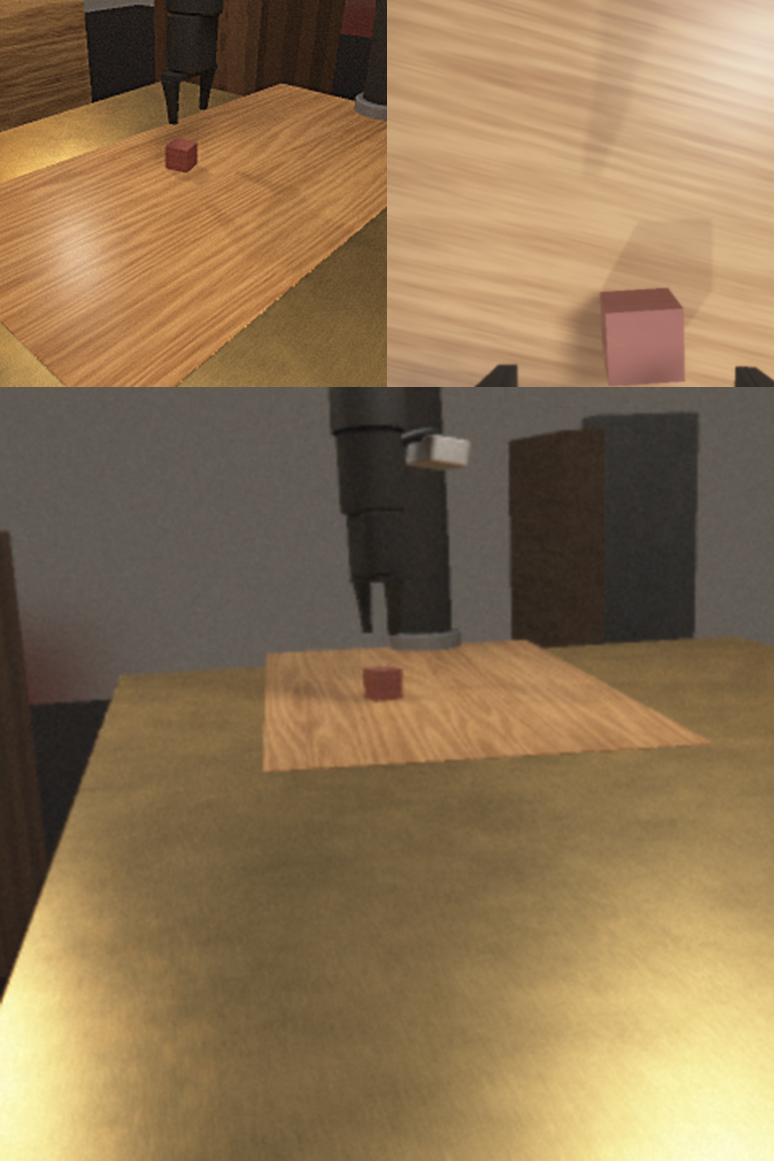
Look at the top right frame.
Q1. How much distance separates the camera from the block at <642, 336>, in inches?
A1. 7.5 inches from the camera.

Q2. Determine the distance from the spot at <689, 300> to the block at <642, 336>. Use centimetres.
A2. 3.8 centimetres or so.

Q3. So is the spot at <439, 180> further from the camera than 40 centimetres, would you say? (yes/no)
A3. no

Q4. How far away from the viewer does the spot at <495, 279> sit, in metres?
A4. Looks like 0.214 metres.

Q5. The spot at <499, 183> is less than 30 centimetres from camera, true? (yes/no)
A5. yes

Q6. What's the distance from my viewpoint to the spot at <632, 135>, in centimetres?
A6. Roughly 21.1 centimetres from the viewpoint.

